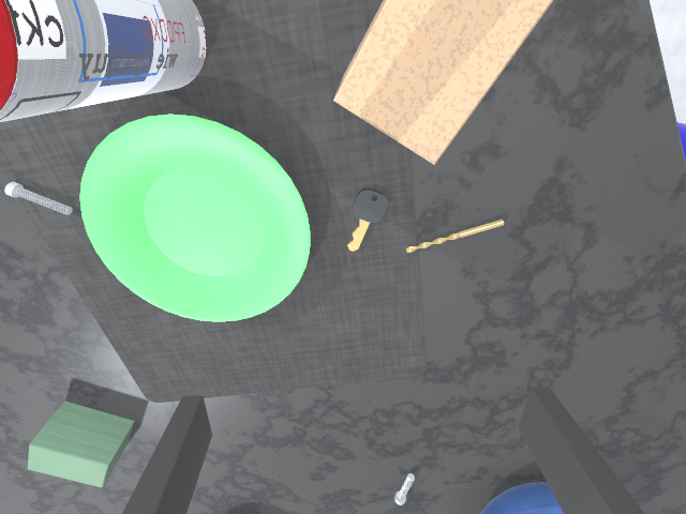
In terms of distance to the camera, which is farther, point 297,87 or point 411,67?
point 297,87

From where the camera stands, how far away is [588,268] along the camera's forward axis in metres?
0.258

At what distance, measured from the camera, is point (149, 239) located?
24.6 cm

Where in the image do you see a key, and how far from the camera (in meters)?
(367, 213), 0.236 meters

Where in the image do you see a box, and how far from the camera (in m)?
[433, 65], 0.109 m

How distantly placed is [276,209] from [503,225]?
0.153 meters

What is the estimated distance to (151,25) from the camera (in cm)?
13.5

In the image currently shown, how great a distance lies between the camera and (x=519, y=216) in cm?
23.9

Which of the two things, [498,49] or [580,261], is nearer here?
[498,49]

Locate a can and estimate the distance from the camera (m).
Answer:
[94, 51], 0.108 m

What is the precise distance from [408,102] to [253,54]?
12.3 cm

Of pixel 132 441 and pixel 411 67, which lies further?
pixel 132 441

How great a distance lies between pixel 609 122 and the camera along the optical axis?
0.210 metres

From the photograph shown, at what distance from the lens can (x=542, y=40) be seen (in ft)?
0.623

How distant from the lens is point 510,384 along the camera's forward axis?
318 millimetres

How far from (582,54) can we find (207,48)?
0.203 metres

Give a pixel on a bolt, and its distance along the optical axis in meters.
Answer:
(35, 198), 0.231 meters

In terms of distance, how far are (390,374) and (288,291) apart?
128mm

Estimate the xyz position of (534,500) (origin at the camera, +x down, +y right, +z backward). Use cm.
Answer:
(23.5, 18.5, -34.5)

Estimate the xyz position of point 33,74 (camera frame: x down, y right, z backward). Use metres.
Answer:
(-0.046, -0.078, -0.090)

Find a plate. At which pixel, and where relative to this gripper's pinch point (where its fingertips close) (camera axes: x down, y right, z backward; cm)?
(195,217), offset (-7.3, -10.6, -13.2)

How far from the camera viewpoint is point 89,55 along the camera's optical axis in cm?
10.6
